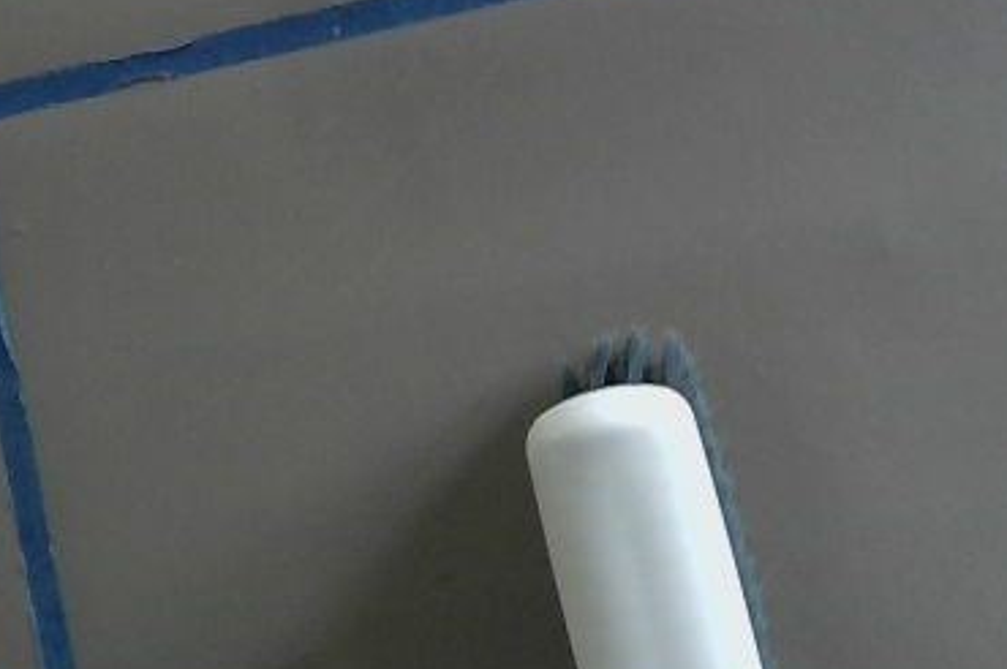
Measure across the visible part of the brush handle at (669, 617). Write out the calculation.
True size ~ 3.9 cm
Endpoints: (573, 642), (745, 599)
Size in the image = sqrt((745 - 573)**2 + (642 - 599)**2) = 177 px
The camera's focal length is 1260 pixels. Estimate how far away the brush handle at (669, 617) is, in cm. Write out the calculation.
Distance from the camera = focal length * true size / size in the image = 1260 * 3.9 / 177 = 27.8 cm
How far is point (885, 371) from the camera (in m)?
0.326
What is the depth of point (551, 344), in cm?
33.7
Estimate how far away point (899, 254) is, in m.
0.326
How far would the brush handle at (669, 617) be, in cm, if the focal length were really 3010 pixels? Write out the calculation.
Distance from the camera = focal length * true size / size in the image = 3010 * 3.9 / 177 = 66.3 cm
